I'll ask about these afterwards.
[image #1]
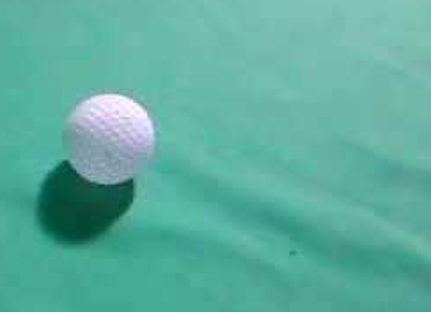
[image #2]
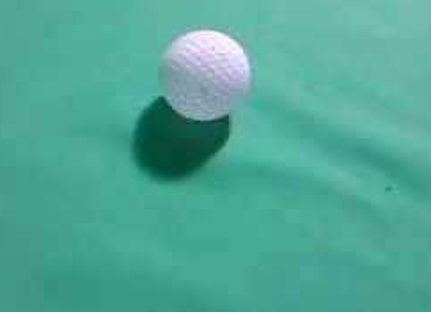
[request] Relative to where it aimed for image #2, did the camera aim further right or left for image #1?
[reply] right
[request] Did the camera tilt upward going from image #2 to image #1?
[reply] yes
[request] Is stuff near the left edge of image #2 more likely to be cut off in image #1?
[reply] yes
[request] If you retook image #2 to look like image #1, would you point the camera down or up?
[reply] up
